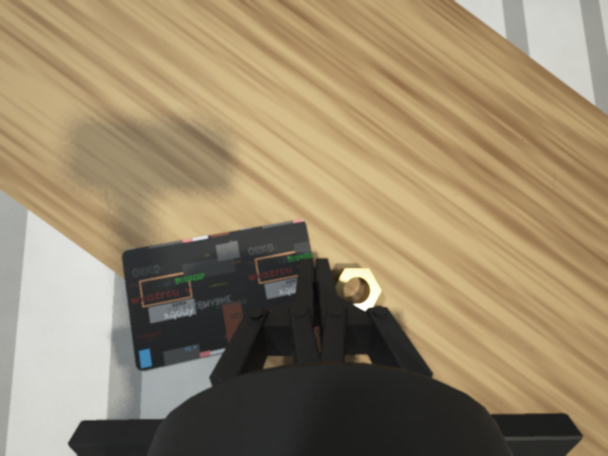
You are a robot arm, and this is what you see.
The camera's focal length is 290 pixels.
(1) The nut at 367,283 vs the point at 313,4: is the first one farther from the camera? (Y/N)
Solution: N
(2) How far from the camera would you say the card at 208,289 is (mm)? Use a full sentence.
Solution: Looking through the camera, the card at 208,289 is about 135 millimeters away.
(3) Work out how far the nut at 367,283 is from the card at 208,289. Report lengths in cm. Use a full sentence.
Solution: The direct distance between the nut at 367,283 and the card at 208,289 works out to 7.4 centimeters.
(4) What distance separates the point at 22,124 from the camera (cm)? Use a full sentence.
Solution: From the viewpoint of this photo, the point at 22,124 is 13.6 centimeters away.
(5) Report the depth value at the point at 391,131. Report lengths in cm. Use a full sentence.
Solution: The z-distance from the camera to the point at 391,131 is 15.5 centimeters.
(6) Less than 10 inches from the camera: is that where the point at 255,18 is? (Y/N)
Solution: Y
